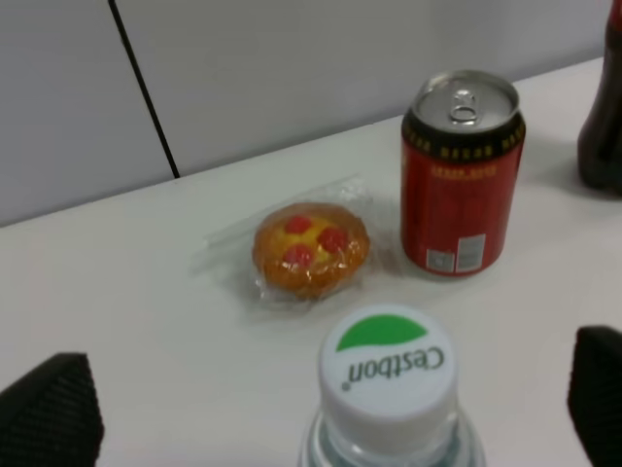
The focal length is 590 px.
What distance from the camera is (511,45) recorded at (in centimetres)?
50.1

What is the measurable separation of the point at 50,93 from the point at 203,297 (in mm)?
171

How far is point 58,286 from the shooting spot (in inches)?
15.58

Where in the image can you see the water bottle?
(389,380)

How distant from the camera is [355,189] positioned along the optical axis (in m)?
0.43

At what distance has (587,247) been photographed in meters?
0.37

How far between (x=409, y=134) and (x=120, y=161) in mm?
243

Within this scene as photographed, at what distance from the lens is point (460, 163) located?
0.29 metres

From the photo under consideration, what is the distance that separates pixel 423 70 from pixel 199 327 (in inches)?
11.02

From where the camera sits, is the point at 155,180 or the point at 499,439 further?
the point at 155,180

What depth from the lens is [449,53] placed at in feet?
1.59

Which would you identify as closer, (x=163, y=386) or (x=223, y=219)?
(x=163, y=386)

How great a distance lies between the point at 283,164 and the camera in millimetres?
470

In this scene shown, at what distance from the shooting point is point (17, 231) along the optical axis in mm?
445

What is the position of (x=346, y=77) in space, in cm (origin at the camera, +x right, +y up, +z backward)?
(2.9, 12.0, -46.6)

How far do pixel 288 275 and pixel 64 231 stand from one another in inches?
7.86

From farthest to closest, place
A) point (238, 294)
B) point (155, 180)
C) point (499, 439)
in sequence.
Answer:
1. point (155, 180)
2. point (238, 294)
3. point (499, 439)

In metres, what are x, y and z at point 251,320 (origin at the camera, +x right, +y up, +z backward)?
(-0.035, -0.055, -0.355)
